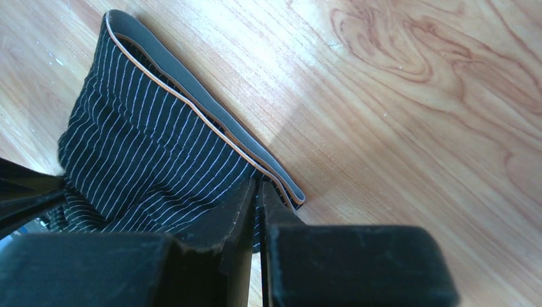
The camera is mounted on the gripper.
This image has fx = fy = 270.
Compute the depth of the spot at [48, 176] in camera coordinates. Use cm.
Looks like 24.5 cm.
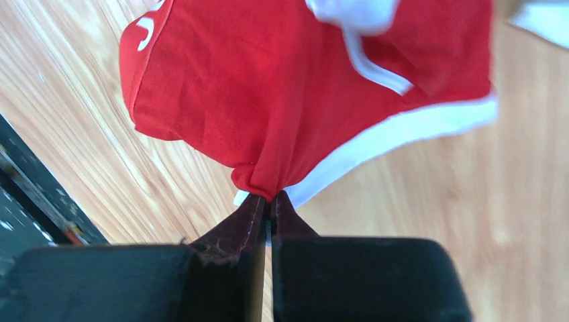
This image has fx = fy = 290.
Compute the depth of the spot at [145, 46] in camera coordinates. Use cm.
Looks like 13.1 cm.
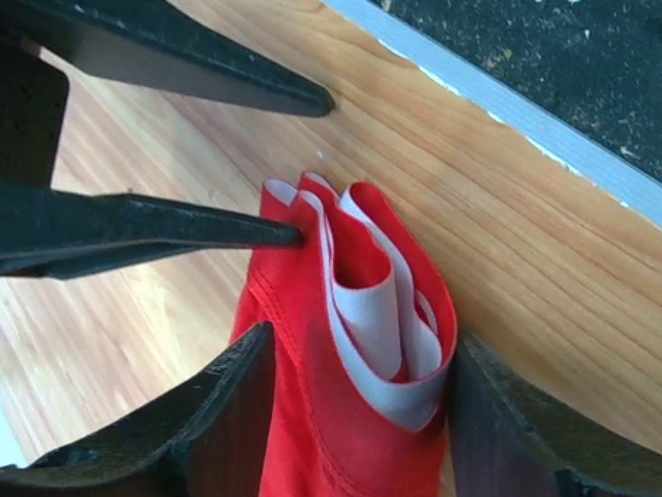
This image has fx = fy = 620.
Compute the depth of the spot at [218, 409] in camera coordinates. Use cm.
Looks like 9.1 cm.
